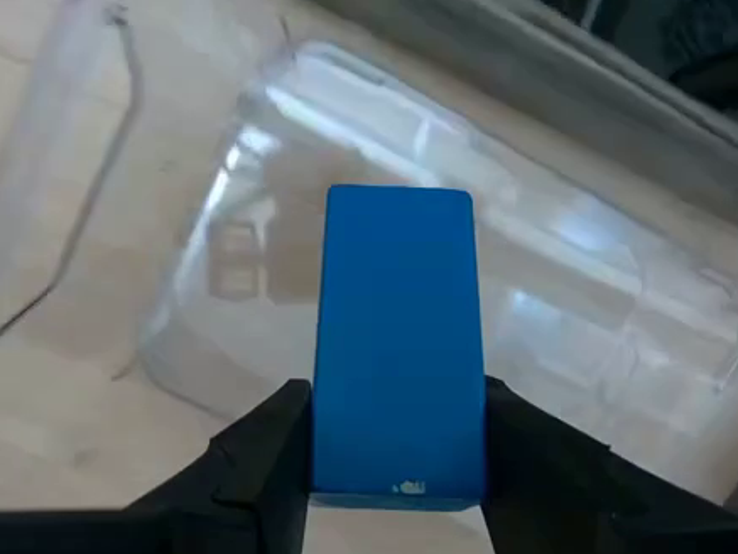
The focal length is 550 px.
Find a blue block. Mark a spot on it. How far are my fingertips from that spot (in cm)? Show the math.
Where the fingertips would meet: pixel (398, 399), depth ≈ 10.9 cm
Blue block: pixel (399, 455), depth ≈ 8.8 cm
Forward = object depth - fingertip depth = 8.8 - 10.9 = -2.1 cm
Right of the fingertips ≈ -0.2 cm
Down from the fingertips ≈ 0.5 cm
Total distance = √(forward² + right² + down²) = √((-2.1)² + (-0.2)² + 0.5²) = 2.2 cm
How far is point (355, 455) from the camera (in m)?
0.087
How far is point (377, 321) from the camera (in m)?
0.096
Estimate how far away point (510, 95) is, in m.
0.200
